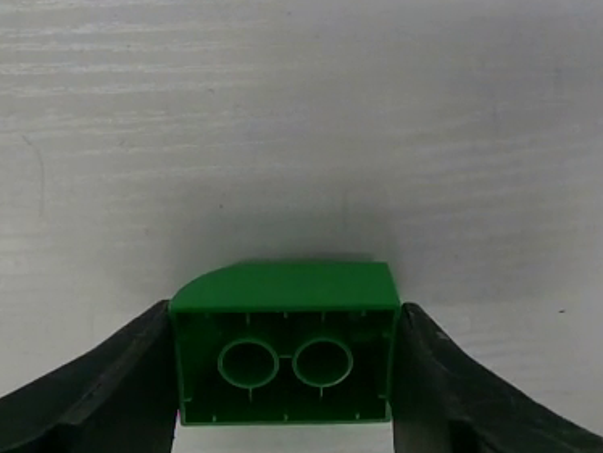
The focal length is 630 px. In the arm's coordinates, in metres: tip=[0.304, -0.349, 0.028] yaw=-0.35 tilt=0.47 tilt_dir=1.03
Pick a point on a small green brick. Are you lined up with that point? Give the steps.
Small green brick: pixel (282, 340)
Where the gripper would land: (279, 316)
Error right in the picture ≈ 0.000 m
Error up in the picture ≈ 0.004 m
Picture right, in the arm's axes = (cos(yaw), sin(yaw)) = (cos(-0.35), sin(-0.35)) = (0.939, -0.343)
Picture up, in the arm's axes = (-sin(yaw), cos(yaw)) = (0.343, 0.939)
Move = error right * picture right + error up * picture up = 0.000 * (0.939, -0.343) + 0.004 * (0.343, 0.939) = (0.001, 0.004) m
Goal = tip + move = (0.304, -0.349) + (0.001, 0.004) = (0.305, -0.345) m
Distance to move = sqrt(0.001^2 + 0.004^2) = 0.004 m
Lined up (within 0.02 m)? 0.004 < 0.02, so yes
